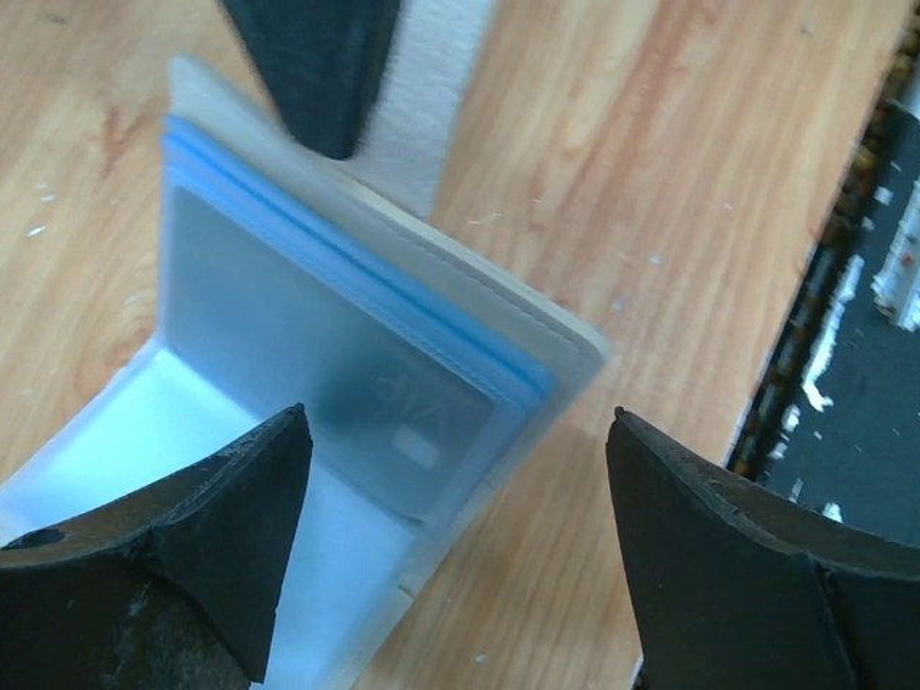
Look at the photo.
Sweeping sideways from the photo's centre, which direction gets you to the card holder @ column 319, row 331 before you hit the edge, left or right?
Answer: Left.
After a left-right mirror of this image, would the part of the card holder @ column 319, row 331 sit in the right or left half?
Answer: Right.
